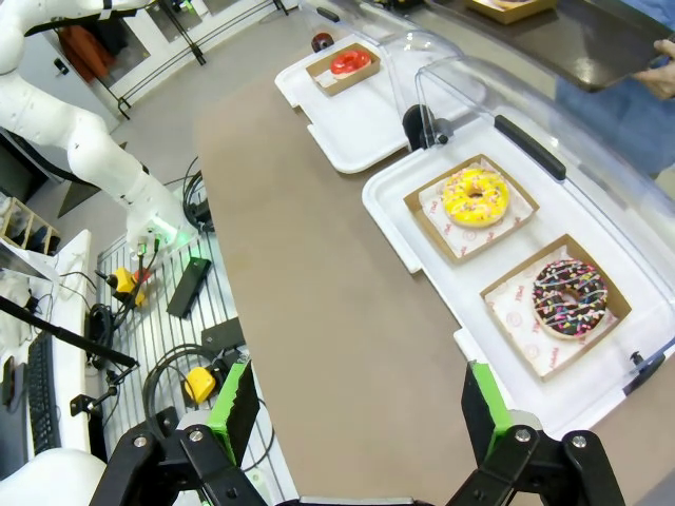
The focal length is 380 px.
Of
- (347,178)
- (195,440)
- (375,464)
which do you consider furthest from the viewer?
(347,178)

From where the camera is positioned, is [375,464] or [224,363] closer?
[375,464]

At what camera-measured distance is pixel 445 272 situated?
0.489m

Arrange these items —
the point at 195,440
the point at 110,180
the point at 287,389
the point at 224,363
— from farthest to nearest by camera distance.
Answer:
the point at 110,180
the point at 224,363
the point at 287,389
the point at 195,440

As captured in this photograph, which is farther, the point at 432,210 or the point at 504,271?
the point at 432,210

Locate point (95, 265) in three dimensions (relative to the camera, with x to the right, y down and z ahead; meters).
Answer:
(-0.801, 0.012, 1.061)

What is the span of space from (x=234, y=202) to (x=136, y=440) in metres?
0.655

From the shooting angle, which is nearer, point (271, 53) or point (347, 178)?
point (347, 178)

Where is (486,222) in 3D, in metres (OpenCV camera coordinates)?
(0.191, -0.051, 0.483)

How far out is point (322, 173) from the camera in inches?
26.08

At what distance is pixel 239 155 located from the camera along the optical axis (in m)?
0.783

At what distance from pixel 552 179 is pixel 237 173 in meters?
0.586

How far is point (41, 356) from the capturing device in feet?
2.860

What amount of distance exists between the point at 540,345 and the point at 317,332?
11.31 inches

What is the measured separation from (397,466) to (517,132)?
374mm

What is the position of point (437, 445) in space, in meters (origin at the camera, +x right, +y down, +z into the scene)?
(0.106, 0.206, 0.387)

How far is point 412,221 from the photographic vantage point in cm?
54.4

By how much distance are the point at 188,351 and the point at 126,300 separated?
0.281 meters

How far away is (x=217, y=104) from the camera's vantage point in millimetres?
956

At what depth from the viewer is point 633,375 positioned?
1.042 ft

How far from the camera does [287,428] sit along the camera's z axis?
1.494 ft

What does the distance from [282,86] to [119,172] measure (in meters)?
0.434

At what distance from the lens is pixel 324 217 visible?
0.610m
